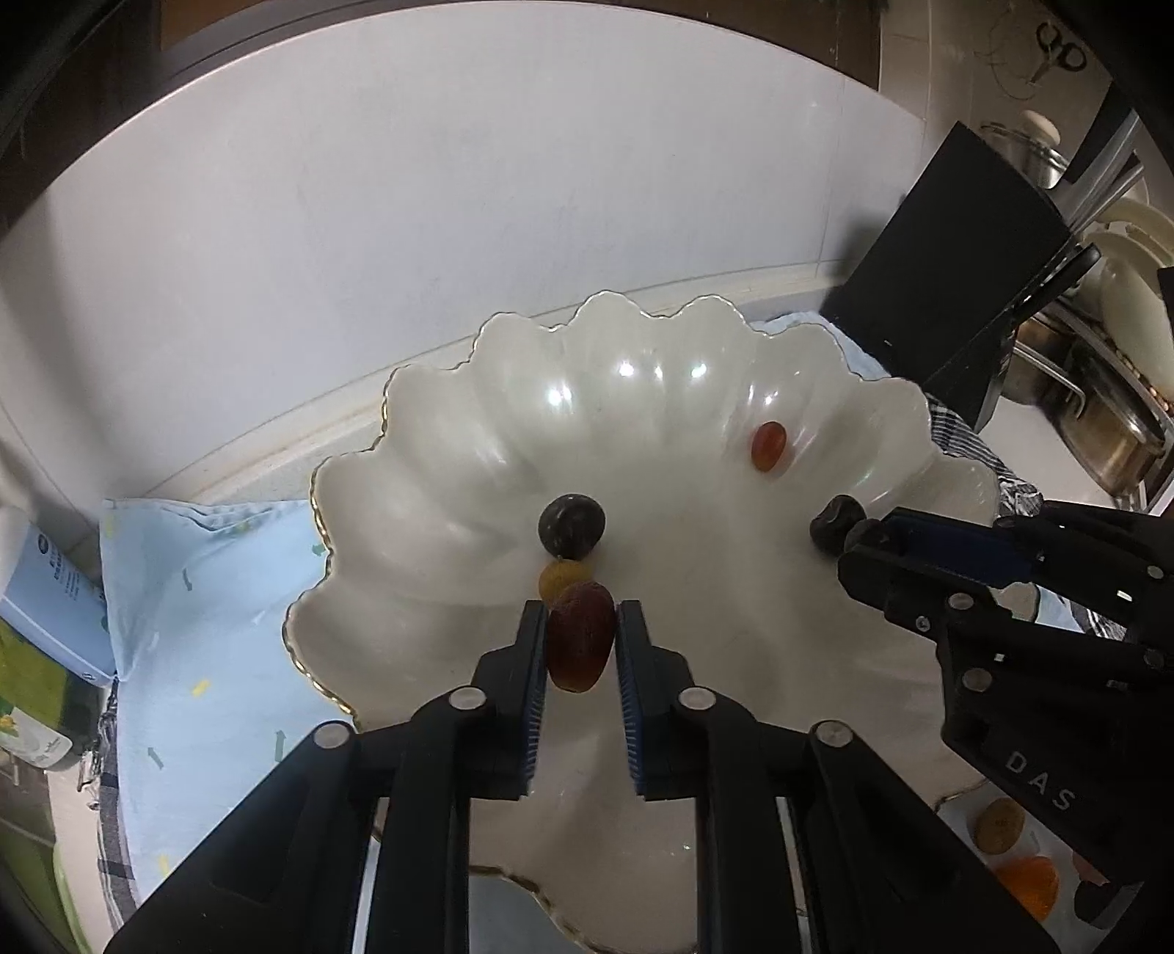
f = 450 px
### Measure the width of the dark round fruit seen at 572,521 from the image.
Approximately 2.6 cm

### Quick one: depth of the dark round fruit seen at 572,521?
Approximately 18.3 cm

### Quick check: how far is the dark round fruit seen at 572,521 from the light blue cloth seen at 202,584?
Approximately 21.2 cm

